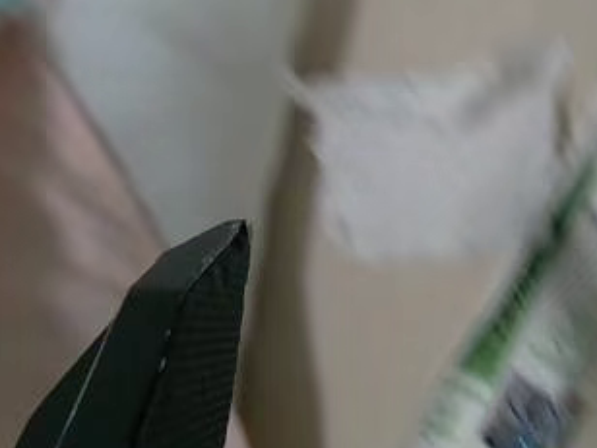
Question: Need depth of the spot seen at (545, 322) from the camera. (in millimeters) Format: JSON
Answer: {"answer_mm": 211}

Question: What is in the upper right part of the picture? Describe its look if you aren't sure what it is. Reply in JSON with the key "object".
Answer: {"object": "blurry white piece of paper or tissue with ragged edges"}

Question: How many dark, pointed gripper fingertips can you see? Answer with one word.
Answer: One

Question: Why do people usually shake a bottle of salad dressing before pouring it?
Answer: To mix the separated ingredients.

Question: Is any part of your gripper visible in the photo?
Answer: Yes, a dark fingertip.

